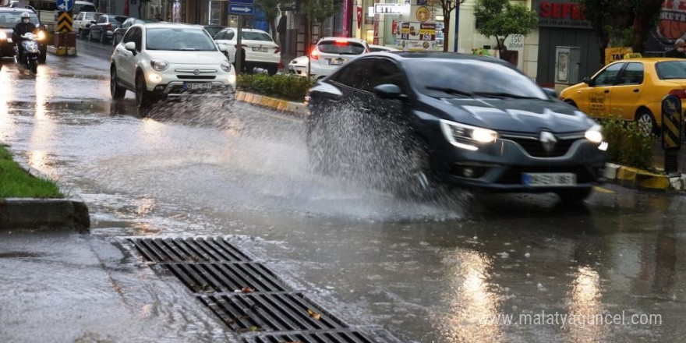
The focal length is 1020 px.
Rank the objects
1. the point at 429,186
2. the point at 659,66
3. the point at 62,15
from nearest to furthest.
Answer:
the point at 429,186, the point at 659,66, the point at 62,15

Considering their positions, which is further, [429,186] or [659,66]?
[659,66]

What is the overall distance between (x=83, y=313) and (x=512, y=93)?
6035mm

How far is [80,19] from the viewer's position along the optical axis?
205 feet

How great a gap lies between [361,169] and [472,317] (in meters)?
4.92

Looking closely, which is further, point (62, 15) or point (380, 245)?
point (62, 15)

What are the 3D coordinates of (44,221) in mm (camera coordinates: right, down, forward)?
(-2209, 372, 7562)

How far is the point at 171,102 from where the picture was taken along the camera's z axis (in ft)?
65.0

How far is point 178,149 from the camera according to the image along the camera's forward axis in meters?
13.1

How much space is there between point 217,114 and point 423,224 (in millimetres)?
10817

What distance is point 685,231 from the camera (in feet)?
28.9

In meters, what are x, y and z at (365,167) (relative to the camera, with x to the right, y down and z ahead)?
(0.24, -0.04, 10.52)

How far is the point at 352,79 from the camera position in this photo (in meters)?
11.5

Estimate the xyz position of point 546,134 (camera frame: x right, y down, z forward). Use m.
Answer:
(1.82, -0.33, 9.15)

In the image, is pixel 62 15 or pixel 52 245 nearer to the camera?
pixel 52 245

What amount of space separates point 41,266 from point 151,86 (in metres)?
12.9

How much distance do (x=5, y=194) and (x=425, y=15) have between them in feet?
74.6

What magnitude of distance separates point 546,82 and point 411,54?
2728cm

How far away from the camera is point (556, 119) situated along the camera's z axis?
9.46 m

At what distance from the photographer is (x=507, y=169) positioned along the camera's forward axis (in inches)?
356

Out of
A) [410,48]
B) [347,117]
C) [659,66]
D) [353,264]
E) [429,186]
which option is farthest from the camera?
[410,48]

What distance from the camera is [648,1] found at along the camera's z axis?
827 inches

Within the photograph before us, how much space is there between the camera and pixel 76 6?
229ft
